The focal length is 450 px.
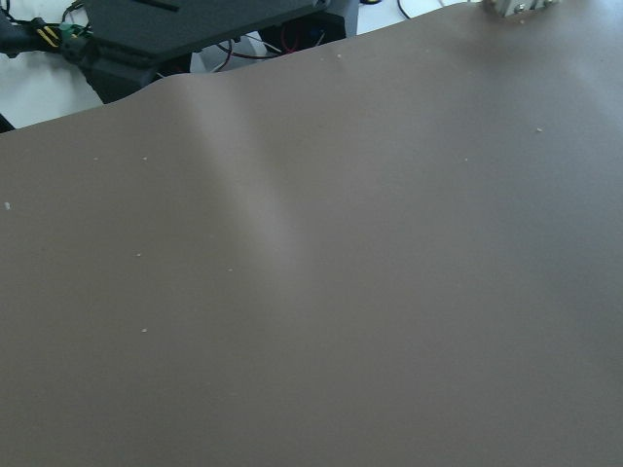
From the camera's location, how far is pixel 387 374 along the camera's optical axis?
1.005ft

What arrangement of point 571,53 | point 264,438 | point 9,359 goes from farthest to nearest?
point 571,53 → point 9,359 → point 264,438

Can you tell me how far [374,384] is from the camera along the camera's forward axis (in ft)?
0.995

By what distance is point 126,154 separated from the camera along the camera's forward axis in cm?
38.1

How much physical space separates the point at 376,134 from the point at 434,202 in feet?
0.258

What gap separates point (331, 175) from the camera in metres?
0.371

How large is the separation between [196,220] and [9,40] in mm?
313

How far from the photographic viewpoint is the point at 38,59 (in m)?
0.512

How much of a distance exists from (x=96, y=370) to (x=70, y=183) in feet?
0.513

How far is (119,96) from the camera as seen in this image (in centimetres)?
40.6

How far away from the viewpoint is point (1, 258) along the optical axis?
1.126 feet

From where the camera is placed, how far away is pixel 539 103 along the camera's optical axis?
0.400 meters

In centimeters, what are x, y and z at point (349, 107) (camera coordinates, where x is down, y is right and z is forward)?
(-11.4, 3.4, 40.0)

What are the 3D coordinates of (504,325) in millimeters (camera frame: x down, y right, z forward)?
(63, 136, 319)

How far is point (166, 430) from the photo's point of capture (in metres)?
0.293

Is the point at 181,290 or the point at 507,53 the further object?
the point at 507,53

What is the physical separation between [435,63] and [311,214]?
0.637 feet

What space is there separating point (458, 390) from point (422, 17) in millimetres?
349

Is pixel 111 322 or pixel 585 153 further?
pixel 585 153

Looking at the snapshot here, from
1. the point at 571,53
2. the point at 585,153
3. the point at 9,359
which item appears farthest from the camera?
the point at 571,53

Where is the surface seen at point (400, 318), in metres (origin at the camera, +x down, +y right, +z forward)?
(0.059, 0.063, 0.322)

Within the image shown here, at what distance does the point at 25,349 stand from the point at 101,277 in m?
0.069

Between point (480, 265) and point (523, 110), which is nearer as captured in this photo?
point (480, 265)
